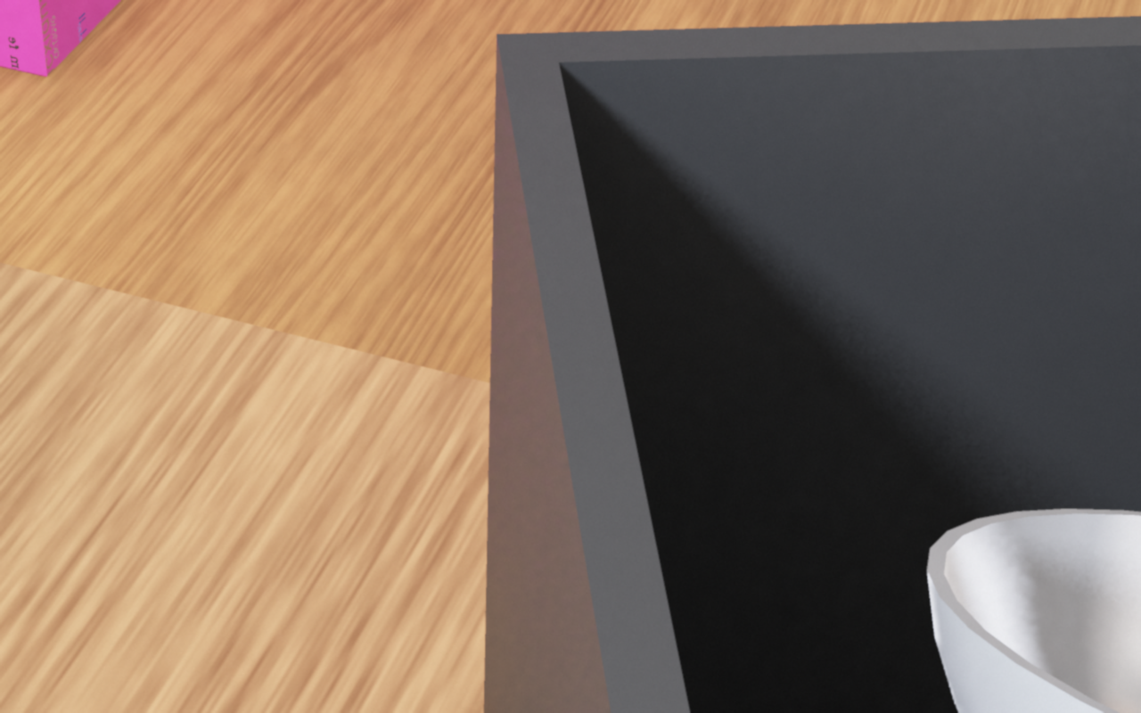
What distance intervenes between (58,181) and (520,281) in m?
1.573

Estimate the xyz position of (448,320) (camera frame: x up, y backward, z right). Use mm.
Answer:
(27, -1902, -92)

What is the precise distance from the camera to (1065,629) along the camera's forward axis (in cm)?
49.0

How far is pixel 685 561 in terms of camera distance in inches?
24.84

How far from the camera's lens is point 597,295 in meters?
0.471

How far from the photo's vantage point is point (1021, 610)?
0.481 m

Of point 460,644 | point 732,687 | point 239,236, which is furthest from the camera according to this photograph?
point 239,236

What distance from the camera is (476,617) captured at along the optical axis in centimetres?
71.6

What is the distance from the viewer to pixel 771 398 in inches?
23.65

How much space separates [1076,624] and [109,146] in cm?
166.3

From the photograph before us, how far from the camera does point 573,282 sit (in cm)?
47.4

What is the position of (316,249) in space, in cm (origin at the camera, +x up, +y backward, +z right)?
(8.3, -196.7, -19.9)

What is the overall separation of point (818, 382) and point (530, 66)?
4.56 inches

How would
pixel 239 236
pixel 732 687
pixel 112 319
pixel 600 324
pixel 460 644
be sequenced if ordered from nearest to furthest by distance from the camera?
pixel 600 324 < pixel 732 687 < pixel 460 644 < pixel 112 319 < pixel 239 236

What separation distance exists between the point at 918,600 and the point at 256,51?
5.314 feet

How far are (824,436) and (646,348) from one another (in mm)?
54

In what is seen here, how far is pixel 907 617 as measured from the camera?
65.2 centimetres

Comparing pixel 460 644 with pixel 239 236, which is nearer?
pixel 460 644

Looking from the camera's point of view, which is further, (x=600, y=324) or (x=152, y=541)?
(x=152, y=541)

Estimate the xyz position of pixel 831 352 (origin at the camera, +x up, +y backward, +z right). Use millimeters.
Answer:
(1, -594, 61)

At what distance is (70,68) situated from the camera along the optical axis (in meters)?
2.161

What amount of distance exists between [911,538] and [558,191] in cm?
18.1
